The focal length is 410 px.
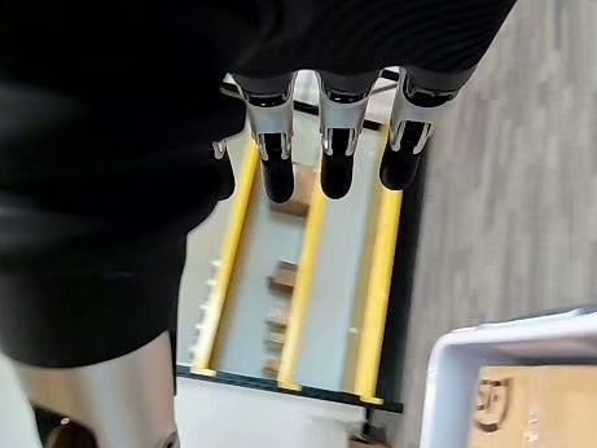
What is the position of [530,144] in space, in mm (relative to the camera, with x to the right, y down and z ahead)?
(558, -190, 983)

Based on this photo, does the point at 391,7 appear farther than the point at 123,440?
No

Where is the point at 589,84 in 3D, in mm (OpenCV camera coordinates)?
(597, -283, 842)

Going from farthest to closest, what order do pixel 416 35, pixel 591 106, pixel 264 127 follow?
pixel 591 106
pixel 264 127
pixel 416 35

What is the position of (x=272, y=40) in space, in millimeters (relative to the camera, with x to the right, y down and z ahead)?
(-4, -29, 69)

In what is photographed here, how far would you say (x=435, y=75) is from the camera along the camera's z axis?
105 mm

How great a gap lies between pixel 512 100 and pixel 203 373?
131.0cm

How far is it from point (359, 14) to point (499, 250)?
1047mm

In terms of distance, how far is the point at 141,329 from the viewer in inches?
3.21

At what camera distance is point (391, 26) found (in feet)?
0.26

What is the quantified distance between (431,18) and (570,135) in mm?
971

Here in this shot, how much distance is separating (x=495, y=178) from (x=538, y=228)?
0.781 ft

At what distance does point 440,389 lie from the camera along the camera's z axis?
0.45 meters

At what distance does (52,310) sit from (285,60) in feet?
0.21

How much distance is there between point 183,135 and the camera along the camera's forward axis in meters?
0.06

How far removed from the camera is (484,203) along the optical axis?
1.10 metres

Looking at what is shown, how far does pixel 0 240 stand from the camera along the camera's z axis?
61 mm

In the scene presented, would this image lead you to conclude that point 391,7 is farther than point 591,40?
No

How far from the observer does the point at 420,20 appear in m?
0.08

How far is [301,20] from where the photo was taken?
68mm

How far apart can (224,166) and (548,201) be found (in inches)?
37.69

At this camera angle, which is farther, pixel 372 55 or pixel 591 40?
pixel 591 40

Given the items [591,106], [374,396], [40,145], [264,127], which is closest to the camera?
[40,145]
